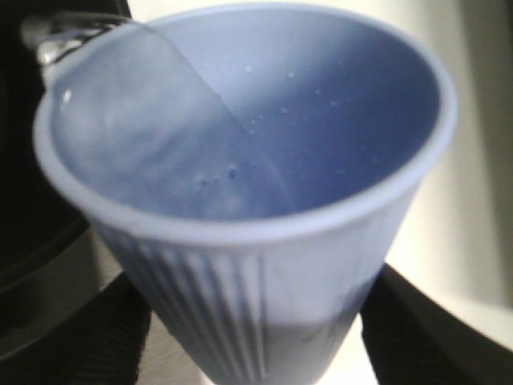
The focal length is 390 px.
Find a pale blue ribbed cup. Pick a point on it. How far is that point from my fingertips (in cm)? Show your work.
Where the fingertips would meet: at (261, 290), depth: about 11.7 cm
Pale blue ribbed cup: at (240, 272), depth: about 6.2 cm
Ahead = object depth - fingertip depth = 6.2 - 11.7 = -5.5 cm
Right of the fingertips: about -0.4 cm
Down from the fingertips: about -1.8 cm
Straight-line distance = sqrt(ahead^2 + right^2 + down^2) = sqrt((-5.5)^2 + (-0.4)^2 + (-1.8)^2) = 5.8 cm
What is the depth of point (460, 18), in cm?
29.1
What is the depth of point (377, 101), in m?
0.098
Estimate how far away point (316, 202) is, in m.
0.130
